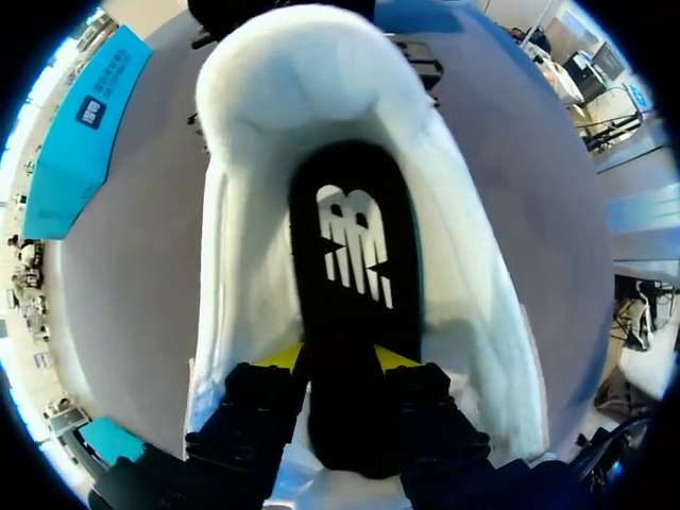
### What's the distance to the insole at (356, 244) from the camera position? Give it in metres. Return JSON.
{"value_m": 0.101}

### Looking at this photo, what's the depth of the spot at (174, 367)? Give it in metres. Return JSON.
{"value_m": 0.153}

### What's the as-the-crow-flies distance from the spot at (198, 237) to the insole at (356, 244)? Give it in metres. Return JSON.
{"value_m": 0.129}

### Looking at this photo, what's the depth of the spot at (470, 139)? Give it in metres. Return JSON.
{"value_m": 0.134}

### I need to know which is nearer the camera, the spot at (524, 288) or the spot at (366, 251). Return JSON.
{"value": "spot at (366, 251)"}

